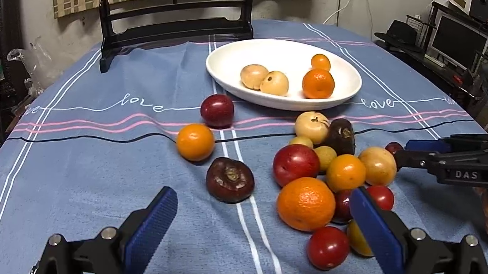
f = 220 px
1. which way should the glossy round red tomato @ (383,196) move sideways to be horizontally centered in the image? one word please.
Left.
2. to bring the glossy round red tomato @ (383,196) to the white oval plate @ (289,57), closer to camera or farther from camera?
Farther.
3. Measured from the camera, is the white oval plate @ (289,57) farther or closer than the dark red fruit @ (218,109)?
Farther.
